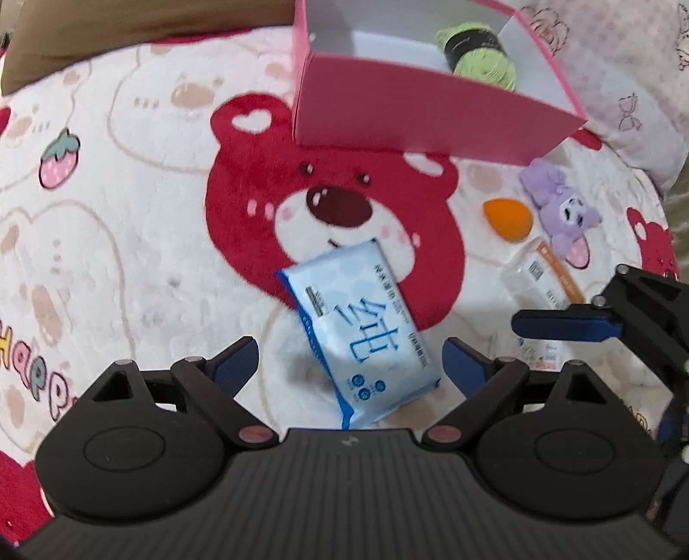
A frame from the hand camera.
Looking at the pink box at x=413, y=116 and the purple plush toy at x=559, y=211, the one further back is the purple plush toy.
When the orange makeup sponge at x=506, y=217 and the blanket at x=129, y=259 are compared by camera distance, the farther is the orange makeup sponge.
The longest measurement of the blue tissue pack at x=359, y=332 is around 12 centimetres.
